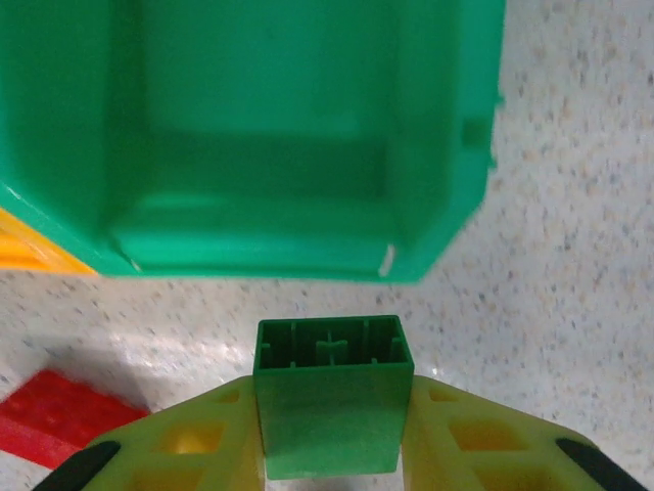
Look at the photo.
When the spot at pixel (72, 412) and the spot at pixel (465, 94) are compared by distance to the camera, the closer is the spot at pixel (465, 94).
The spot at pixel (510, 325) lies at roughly 19.0 centimeters from the camera.
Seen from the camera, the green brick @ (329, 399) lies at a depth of 7.9 centimeters.
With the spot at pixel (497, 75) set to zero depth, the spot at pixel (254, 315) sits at 10.2 centimeters.
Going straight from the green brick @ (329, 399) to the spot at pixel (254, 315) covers 11.7 centimeters.
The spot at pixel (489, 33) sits 8.6 centimeters from the camera.
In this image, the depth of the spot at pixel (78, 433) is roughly 17.9 centimeters.
